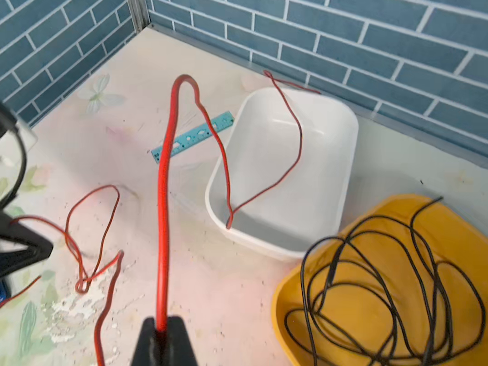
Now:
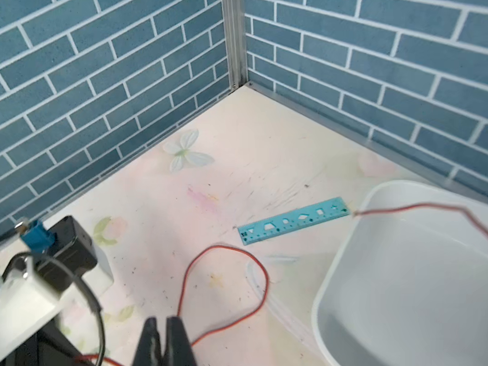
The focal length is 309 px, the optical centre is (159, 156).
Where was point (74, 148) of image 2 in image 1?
out of view
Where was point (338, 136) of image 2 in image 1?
[225, 62]
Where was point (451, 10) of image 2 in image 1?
out of view
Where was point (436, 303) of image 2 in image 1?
[293, 173]
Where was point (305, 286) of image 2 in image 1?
[205, 183]
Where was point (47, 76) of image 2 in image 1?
out of view
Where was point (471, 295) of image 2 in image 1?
[314, 163]
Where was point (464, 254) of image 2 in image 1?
[311, 136]
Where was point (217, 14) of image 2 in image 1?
out of view
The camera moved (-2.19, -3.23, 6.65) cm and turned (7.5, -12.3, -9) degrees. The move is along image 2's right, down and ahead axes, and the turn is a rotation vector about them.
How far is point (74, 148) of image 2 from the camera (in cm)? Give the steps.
Match in image 1: out of view, so can't triangulate
Depth by eye ≈ 62.2 cm
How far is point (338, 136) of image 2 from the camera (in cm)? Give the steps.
Match in image 1: (225, 62)
Lens distortion: small, but non-square pixels can throw off triangulation
Depth by eye ≈ 54.8 cm
